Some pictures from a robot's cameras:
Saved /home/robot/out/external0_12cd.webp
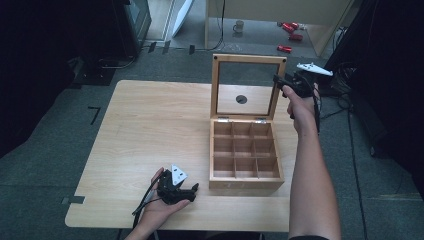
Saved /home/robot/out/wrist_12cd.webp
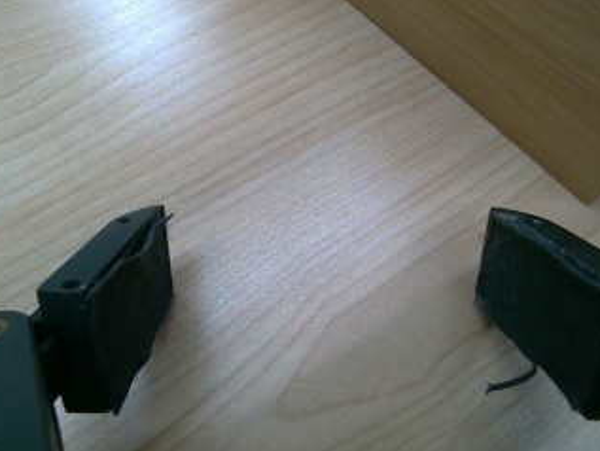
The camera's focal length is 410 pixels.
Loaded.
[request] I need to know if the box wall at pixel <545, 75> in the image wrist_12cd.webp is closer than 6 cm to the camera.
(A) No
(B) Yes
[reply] (A)
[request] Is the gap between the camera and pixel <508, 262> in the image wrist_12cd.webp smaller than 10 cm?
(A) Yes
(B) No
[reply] (A)
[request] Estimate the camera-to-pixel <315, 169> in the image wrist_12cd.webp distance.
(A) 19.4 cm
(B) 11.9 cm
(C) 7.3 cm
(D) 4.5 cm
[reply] (B)
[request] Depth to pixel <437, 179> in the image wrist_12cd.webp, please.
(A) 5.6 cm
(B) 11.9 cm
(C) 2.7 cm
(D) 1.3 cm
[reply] (B)
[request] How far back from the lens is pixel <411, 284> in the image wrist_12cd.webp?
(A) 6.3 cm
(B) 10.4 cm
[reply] (B)
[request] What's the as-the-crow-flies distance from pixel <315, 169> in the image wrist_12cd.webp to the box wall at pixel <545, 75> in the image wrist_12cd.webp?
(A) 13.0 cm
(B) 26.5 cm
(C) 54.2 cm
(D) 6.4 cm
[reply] (D)
